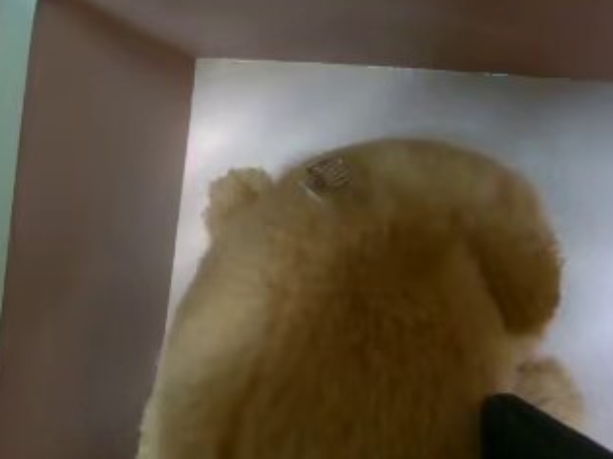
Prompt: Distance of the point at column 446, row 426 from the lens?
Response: 99 mm

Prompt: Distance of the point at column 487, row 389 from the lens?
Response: 103 mm

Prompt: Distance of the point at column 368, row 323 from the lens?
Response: 101 mm

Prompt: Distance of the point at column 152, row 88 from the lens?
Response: 159 mm

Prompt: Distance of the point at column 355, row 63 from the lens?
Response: 171 mm

